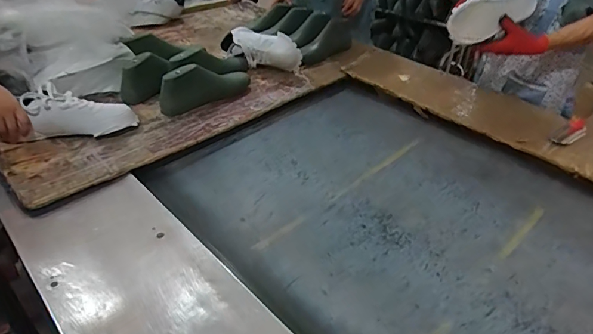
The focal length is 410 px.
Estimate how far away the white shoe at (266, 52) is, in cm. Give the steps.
Edges: (230, 47), (302, 57)
Real span across the line of sight ≈ 22.7 cm
Span in the image = √((302 − 230)² + (57 − 47)²) = 73 px
Distance from the camera = focal length × real span / span in the image = 410 × 22.7 / 73 = 127.5 cm
